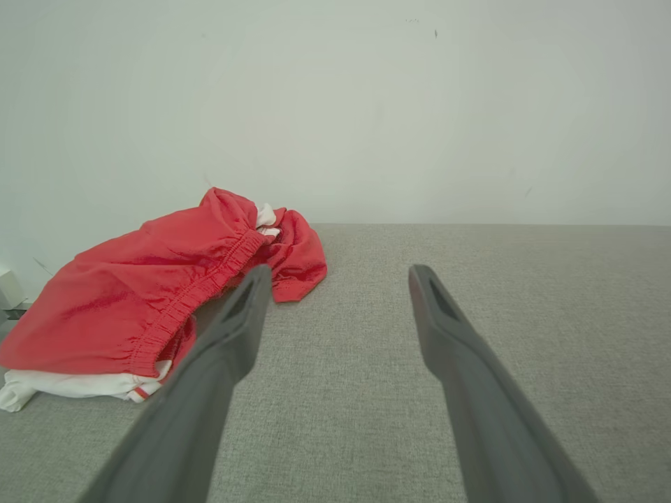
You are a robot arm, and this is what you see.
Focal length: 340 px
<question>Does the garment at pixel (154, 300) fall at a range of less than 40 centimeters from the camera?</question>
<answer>yes</answer>
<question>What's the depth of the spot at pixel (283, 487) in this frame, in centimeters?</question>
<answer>Maybe 17.5 centimeters.</answer>
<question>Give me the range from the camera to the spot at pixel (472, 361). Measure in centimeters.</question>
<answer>Maybe 7.1 centimeters.</answer>
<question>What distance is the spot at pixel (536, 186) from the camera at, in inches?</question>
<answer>Depth: 23.1 inches.</answer>
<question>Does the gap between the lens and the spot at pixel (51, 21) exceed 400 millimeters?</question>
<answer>yes</answer>
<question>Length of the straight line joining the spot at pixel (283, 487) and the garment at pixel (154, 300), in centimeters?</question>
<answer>I get 15.3 centimeters.</answer>
